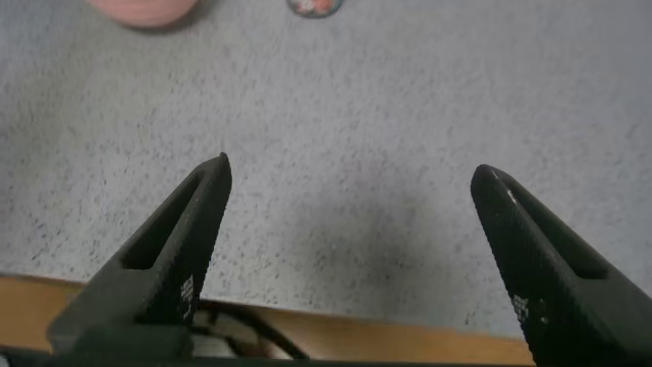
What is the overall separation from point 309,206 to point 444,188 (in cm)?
13.4

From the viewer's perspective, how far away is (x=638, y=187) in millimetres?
334

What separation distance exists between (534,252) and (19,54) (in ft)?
1.715

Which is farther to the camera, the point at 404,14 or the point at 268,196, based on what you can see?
the point at 404,14

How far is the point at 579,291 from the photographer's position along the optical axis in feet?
0.237

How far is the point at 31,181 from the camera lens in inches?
12.26

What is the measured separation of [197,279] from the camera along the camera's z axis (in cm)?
9.2

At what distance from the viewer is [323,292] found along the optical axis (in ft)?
0.930

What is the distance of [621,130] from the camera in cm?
36.0

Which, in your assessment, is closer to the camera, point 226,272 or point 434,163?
point 226,272

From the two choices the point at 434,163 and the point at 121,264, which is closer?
the point at 121,264

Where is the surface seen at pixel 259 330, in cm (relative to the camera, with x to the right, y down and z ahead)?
(-5.3, 11.8, 27.1)

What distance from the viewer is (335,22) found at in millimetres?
405

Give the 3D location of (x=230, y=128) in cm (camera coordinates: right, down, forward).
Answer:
(-9.6, -6.0, 34.2)

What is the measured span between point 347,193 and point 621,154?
0.979 ft

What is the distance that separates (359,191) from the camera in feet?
1.051

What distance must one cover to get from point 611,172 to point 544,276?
1.173 ft

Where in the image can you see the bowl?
(148,10)
